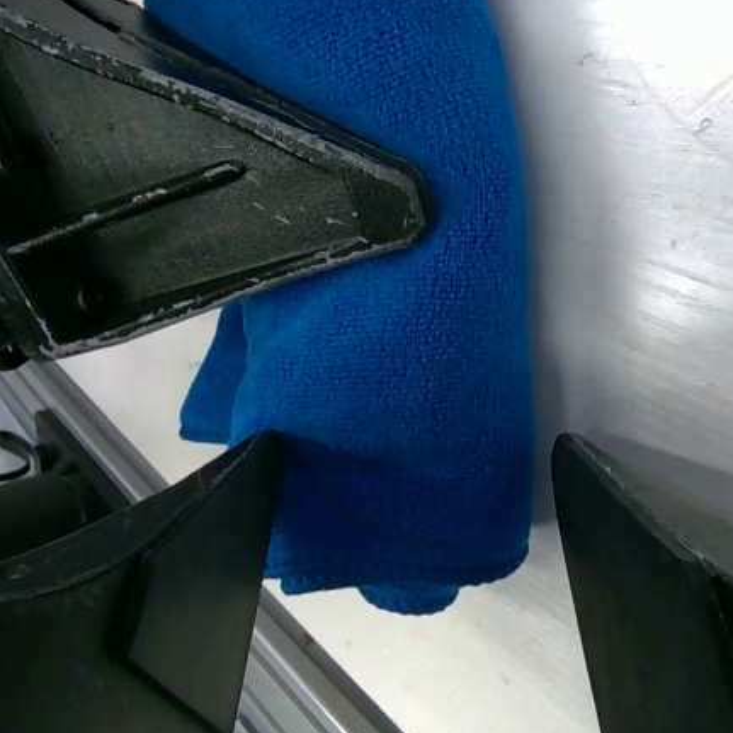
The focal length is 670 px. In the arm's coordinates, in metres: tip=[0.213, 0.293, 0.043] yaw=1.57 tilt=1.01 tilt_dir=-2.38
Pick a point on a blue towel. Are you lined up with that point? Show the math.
Blue towel: pixel (385, 363)
Spot straight below the gripper: (413, 449)
Error right in the picture ≈ 0.002 m
Error up in the picture ≈ 0.021 m
Picture right, in the arm's axes = (cos(yaw), sin(yaw)) = (cos(1.57), sin(1.57)) = (0.001, 1.000)
Picture up, in the arm's axes = (-sin(yaw), cos(yaw)) = (-1.000, 0.001)
Move = error right · picture right + error up · picture up = 0.002 · (0.001, 1.000) + 0.021 · (-1.000, 0.001) = (-0.021, 0.002) m
New position = tip + move = (0.213, 0.293) + (-0.021, 0.002) = (0.192, 0.295) m
Length of the move = √((-0.021)² + 0.002²) = 0.021 m
Lined up (within 0.02 m)? 0.021 ≥ 0.02, so no
